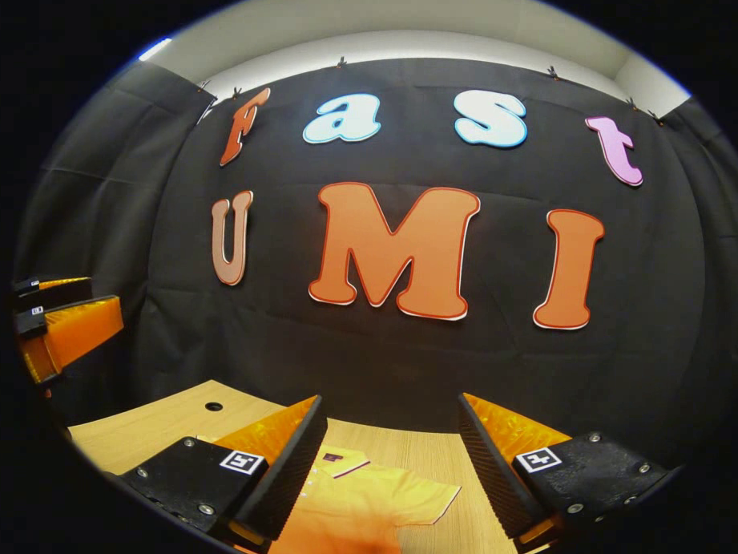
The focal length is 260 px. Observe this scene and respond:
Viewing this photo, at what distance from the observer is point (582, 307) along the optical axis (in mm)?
442

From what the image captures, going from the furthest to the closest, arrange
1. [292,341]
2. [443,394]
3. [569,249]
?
[292,341] → [443,394] → [569,249]

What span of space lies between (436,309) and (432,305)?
0.011 meters

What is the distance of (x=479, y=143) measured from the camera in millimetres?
482

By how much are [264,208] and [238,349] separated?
17.77 inches

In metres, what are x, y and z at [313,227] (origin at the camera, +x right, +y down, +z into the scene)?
(-0.127, -0.128, 0.569)

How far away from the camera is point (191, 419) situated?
0.427 m

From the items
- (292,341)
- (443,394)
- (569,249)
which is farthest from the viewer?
(292,341)

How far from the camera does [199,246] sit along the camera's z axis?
67.7 cm

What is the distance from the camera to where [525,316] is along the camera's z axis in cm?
47.9

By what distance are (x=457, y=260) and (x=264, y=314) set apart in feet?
1.594

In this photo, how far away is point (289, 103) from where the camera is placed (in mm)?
600

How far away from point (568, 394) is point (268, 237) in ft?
2.989

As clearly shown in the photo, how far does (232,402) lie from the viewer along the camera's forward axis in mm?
577

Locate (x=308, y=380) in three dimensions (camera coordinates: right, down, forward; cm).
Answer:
(-16.2, 30.0, 60.7)

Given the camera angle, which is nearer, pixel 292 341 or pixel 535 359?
pixel 535 359

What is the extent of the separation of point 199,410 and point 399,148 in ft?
2.921

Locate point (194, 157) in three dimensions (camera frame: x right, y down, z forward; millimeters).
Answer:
(-624, -481, 660)

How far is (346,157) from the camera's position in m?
0.549

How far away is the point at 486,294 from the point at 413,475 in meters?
0.460

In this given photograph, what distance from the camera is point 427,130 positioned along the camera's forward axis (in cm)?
50.7

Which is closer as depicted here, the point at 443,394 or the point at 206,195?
the point at 443,394

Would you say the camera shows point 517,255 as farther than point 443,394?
No
